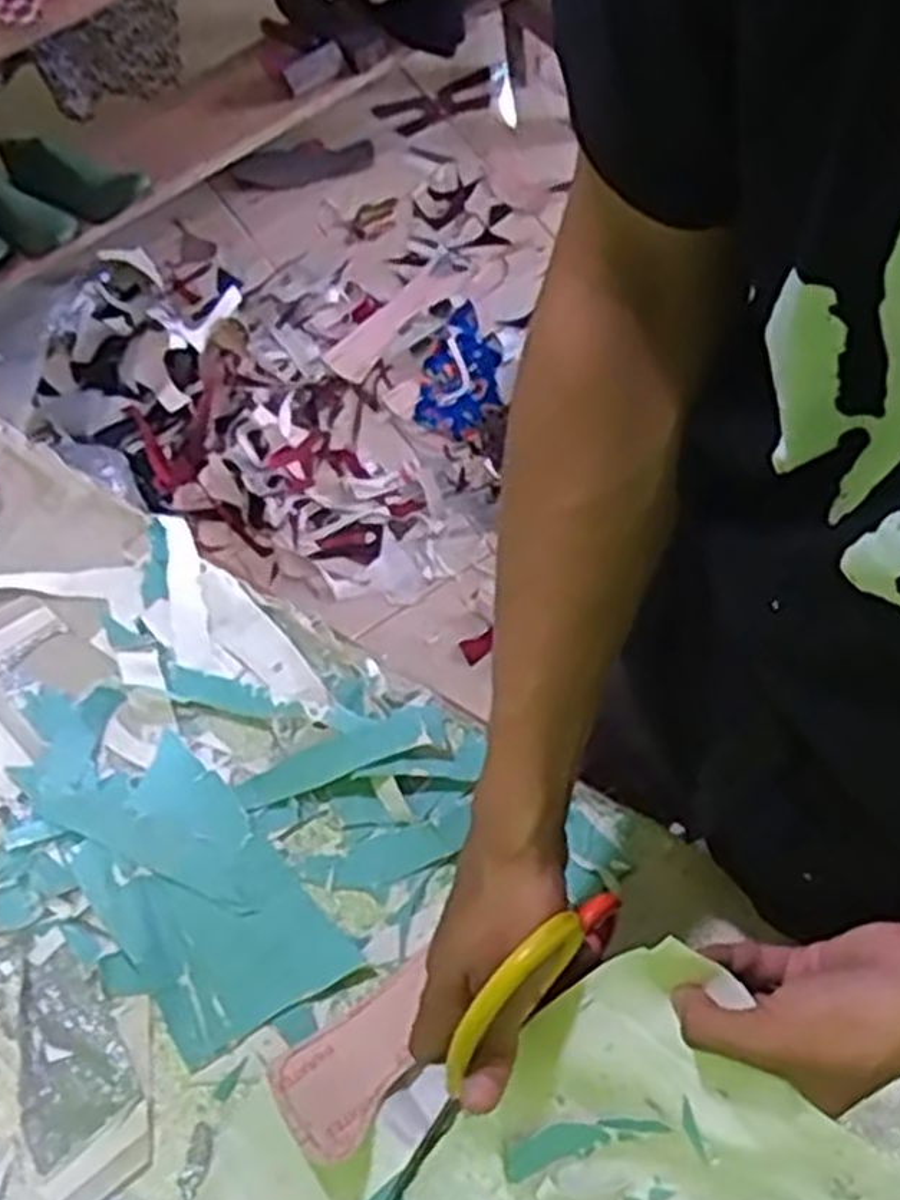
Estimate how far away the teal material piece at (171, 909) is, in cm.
64.0
